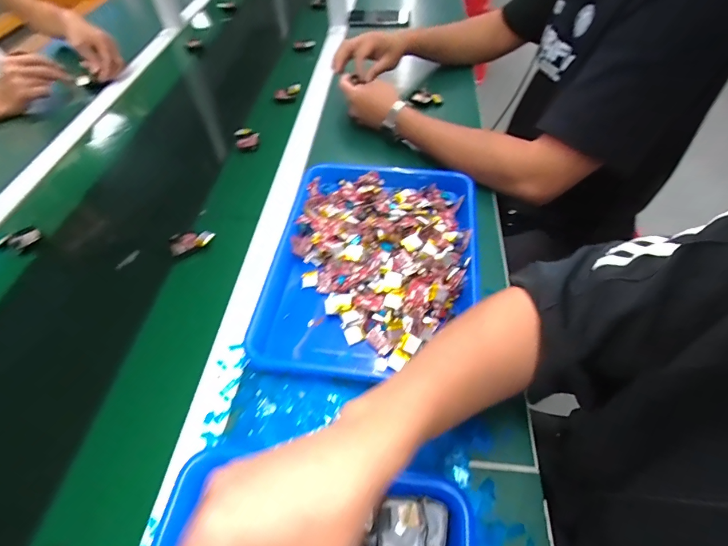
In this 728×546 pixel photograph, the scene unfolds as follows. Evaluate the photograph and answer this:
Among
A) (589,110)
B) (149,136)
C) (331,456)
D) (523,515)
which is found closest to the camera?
(331,456)

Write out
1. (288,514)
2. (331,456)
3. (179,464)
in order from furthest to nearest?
1. (179,464)
2. (331,456)
3. (288,514)

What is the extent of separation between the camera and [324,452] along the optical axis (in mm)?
214

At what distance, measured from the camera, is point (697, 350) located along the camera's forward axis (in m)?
0.22

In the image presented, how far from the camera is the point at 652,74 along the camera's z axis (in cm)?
45.5

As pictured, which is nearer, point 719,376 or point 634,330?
point 719,376

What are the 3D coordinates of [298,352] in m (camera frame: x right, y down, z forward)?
(-0.071, 0.086, 0.418)

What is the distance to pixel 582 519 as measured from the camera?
336 millimetres

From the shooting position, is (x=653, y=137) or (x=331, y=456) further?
(x=653, y=137)

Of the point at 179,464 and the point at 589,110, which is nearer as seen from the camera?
the point at 179,464

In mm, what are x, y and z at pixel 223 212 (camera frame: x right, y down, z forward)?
(-209, -90, 576)

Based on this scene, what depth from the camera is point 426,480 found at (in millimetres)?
327

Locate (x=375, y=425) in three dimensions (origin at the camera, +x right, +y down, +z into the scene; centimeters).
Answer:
(0.7, 9.1, 23.1)

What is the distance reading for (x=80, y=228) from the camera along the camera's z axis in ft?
3.34

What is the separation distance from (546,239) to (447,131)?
1.118 ft

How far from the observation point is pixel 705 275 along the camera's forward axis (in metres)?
0.22

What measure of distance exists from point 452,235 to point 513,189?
0.13m

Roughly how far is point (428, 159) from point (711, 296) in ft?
1.51

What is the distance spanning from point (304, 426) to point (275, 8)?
6.198 feet

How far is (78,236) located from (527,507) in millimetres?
1157

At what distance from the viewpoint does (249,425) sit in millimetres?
383

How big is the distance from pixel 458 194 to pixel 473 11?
88.99 inches

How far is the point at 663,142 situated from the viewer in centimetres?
58.0
